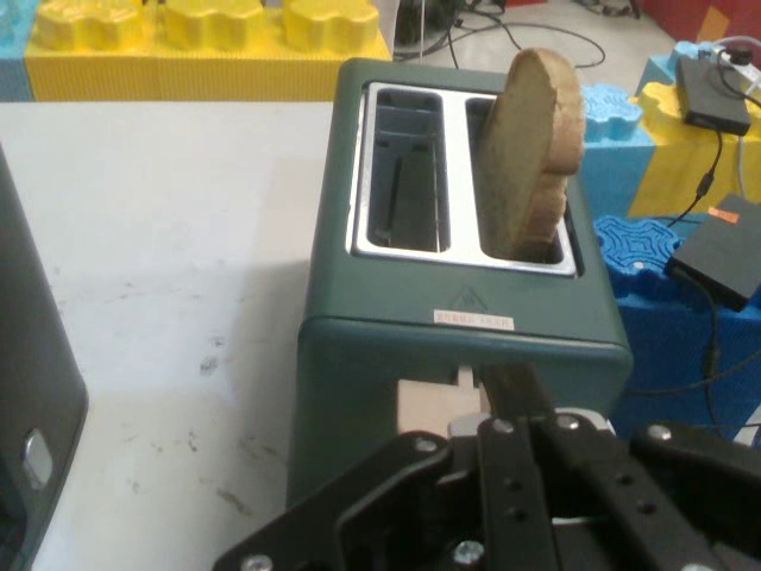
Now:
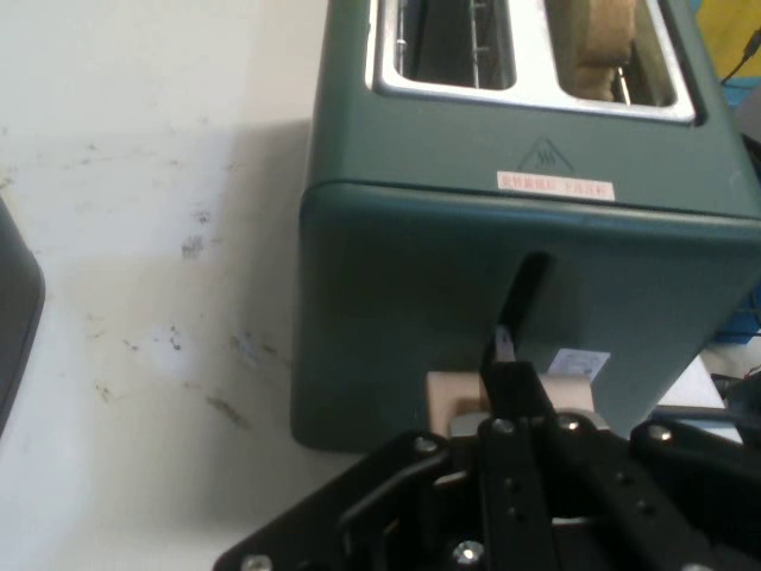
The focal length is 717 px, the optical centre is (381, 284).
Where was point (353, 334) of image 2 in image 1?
[336, 429]
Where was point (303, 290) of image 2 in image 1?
[299, 395]
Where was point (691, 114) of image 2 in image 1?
[573, 269]
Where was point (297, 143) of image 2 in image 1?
[297, 279]
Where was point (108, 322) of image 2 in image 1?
[139, 428]
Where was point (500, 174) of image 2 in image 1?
[435, 311]
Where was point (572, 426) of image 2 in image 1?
on the gripper
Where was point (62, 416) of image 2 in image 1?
[100, 505]
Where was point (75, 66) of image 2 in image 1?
[116, 218]
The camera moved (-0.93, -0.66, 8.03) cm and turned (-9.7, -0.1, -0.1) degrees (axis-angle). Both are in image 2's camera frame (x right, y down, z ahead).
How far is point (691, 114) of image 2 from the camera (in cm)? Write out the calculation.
Match in image 1: (573, 269)
Lens distortion: small
With the camera's turn undone = (573, 269) rotated by (9.7, 0.1, 0.1) degrees = (578, 146)
Disparity in x = 578 - 691 = -113 px
Pixels from centre = 578 - 381 = 197 px
Depth = (focal length * move right - pixels from centre * move ahead) / disparity = (717 * (-0.93) - 197 * 8.03) / (-113) = (-666.81 - 1581.91) / (-113) = -2248.72 / (-113) = 19.9 cm
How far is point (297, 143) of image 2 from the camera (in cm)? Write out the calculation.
Match in image 1: (297, 279)
Lens distortion: small
With the camera's turn undone = (297, 279) rotated by (9.7, 0.1, 0.1) degrees = (297, 156)
Disparity in y = 156 - 143 = 13 px
Pixels from centre = 156 - 284 = -128 px
Depth = (focal length * move down - pixels from centre * move ahead) / disparity = (717 * (-0.66) - (-128) * 8.03) / 13 = (-473.22 - (-1027.84)) / 13 = 554.62 / 13 = 42.7 cm
